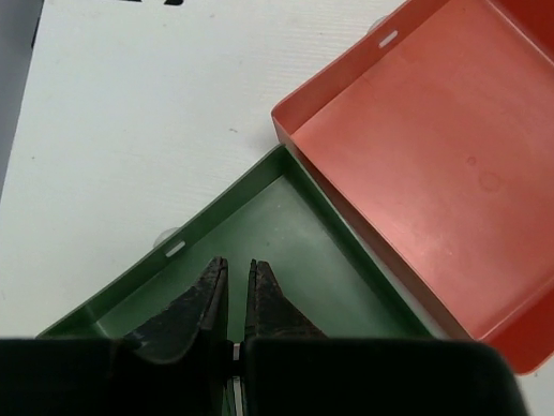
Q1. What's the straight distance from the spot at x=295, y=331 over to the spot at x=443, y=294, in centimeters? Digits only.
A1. 22.9

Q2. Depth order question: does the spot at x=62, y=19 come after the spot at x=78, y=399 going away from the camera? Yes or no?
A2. yes

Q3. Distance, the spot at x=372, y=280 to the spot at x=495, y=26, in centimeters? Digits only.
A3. 19.7

